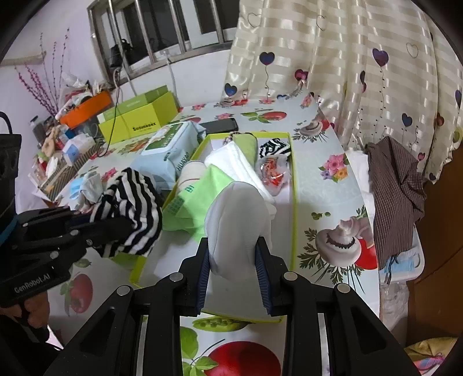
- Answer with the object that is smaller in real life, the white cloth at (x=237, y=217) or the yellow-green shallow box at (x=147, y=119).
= white cloth
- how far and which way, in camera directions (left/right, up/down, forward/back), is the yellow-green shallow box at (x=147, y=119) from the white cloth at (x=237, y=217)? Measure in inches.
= left by 10.3, then up by 9.8, then forward by 14.1
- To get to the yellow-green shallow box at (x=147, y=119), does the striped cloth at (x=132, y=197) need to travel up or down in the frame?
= up
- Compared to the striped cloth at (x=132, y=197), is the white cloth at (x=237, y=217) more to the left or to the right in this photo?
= right
